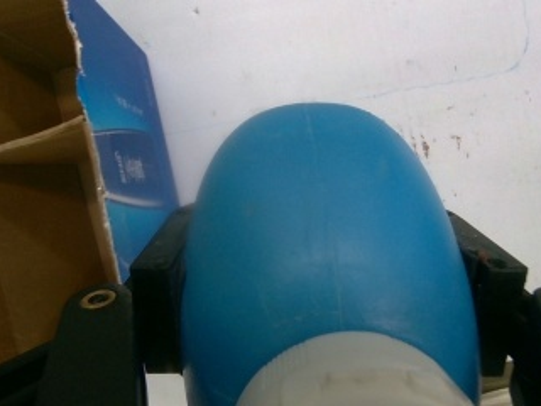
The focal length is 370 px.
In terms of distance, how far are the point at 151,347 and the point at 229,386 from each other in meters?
0.022

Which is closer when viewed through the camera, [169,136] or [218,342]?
[218,342]

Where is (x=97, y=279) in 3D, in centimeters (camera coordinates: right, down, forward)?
(-17.1, 7.6, 36.3)

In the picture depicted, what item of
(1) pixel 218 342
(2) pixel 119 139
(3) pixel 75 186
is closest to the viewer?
(1) pixel 218 342

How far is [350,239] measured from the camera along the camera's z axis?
0.226 ft

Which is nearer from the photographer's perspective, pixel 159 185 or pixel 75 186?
pixel 159 185

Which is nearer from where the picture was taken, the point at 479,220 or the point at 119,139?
the point at 119,139

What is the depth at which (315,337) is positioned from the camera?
61mm

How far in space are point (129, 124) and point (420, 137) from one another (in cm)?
27.6

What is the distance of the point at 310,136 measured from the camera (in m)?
0.084

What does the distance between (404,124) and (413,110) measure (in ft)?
0.052

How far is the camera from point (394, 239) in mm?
70

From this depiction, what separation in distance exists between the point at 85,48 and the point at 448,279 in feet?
0.787

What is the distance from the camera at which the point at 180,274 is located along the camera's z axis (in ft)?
0.255

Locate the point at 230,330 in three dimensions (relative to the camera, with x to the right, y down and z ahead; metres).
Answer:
(-0.007, 0.023, 0.067)

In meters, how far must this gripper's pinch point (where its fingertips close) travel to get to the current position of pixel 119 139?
0.187

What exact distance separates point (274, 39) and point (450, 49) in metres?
0.177

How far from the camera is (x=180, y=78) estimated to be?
1.213ft

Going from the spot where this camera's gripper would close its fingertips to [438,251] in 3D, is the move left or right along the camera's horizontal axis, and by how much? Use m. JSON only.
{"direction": "right", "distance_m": 0.023}

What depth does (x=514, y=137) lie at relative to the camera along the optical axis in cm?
37.2

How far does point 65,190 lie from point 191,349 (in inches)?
12.80

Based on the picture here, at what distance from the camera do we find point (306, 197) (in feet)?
0.243

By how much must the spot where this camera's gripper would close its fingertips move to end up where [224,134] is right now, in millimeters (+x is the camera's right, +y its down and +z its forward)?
(-58, -77, 260)

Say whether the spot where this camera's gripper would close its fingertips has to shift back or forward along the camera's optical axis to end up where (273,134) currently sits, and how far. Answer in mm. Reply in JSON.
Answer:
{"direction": "back", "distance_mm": 27}

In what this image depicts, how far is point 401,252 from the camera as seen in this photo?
0.069 m

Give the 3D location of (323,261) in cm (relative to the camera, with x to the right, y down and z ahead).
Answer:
(1.0, 1.1, 6.7)

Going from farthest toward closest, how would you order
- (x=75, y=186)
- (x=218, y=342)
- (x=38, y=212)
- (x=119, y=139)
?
(x=75, y=186)
(x=38, y=212)
(x=119, y=139)
(x=218, y=342)
